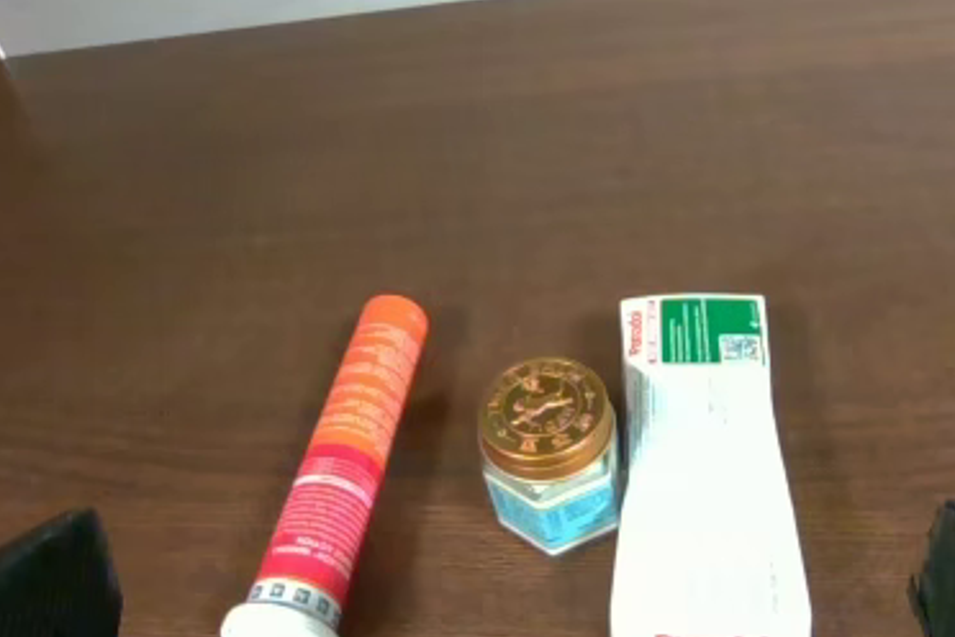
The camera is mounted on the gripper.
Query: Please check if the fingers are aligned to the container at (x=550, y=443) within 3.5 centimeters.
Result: No
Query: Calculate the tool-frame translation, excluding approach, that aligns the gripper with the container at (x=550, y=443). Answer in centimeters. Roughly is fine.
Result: Right: 1 centimeter and down: 8 centimeters
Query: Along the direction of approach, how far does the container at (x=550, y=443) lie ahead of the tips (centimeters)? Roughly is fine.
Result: About 12 centimeters
